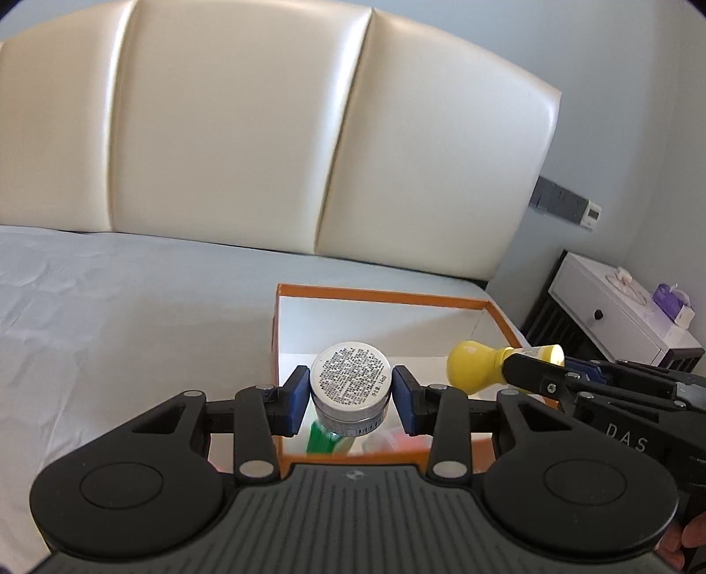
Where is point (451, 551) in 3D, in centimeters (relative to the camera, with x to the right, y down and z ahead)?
(1.5, 3.9, 3.7)

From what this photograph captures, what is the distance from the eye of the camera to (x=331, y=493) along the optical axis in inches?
2.03

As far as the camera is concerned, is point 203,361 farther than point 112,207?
No

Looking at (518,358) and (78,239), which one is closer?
(518,358)

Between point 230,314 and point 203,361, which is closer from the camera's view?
point 203,361

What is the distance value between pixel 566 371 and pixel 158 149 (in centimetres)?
66.3

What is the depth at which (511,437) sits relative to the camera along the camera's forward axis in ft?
0.219

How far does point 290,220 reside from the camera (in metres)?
0.613

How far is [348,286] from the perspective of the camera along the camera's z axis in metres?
0.604

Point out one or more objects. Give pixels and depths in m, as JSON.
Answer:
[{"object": "white nightstand", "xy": [617, 313], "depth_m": 0.623}, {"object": "orange box", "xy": [384, 296], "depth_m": 0.390}, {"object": "bed", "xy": [110, 309], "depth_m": 0.398}, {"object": "bottle", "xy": [474, 366], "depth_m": 0.197}, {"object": "small round jar", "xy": [351, 388], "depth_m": 0.132}]

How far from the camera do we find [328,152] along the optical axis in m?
0.552

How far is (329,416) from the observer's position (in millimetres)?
129

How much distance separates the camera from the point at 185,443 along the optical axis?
6.2 cm

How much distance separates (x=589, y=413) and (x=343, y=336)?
331 millimetres

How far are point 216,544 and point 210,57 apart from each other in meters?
0.627

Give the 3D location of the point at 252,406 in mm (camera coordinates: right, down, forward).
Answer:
(-29, 31, 86)

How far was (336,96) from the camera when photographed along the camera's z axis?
493mm

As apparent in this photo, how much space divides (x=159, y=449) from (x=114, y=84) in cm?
68.4
